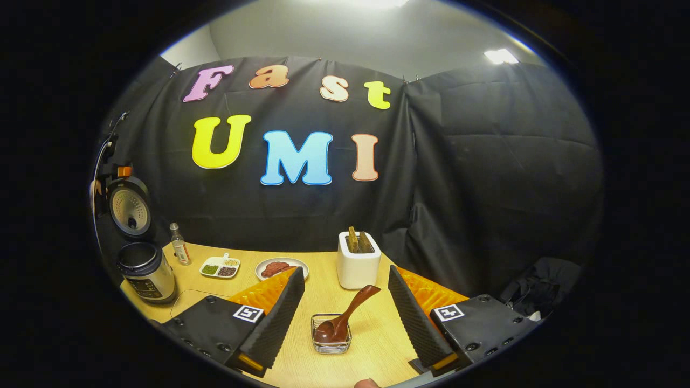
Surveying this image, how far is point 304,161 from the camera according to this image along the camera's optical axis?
86.0 cm

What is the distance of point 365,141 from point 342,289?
2.847ft

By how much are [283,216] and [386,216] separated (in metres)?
0.604

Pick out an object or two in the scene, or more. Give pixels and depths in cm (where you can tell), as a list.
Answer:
- small square dish (331,341)
- wooden spoon (345,317)
- white chopstick holder (357,267): 47.8 cm
- rice cooker (146,272)
- small bottle (180,244)
- wooden table (378,345)

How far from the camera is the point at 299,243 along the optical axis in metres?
0.889

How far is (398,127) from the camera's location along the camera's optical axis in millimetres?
1047

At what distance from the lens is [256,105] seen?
72.3cm

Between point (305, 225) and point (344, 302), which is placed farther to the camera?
point (305, 225)

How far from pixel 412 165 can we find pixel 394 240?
1.784 ft

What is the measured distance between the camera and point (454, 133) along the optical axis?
77.6 cm

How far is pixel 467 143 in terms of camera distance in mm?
712

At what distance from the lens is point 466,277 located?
2.128 feet

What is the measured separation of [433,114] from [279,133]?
0.932m

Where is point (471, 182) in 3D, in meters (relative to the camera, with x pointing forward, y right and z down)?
(0.704, 0.629, -0.083)

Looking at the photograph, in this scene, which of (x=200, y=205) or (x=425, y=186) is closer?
(x=200, y=205)

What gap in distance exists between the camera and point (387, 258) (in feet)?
2.348

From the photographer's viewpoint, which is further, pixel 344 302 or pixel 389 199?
pixel 389 199

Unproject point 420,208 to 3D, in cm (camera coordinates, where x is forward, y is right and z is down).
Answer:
(98.3, 44.4, 7.7)
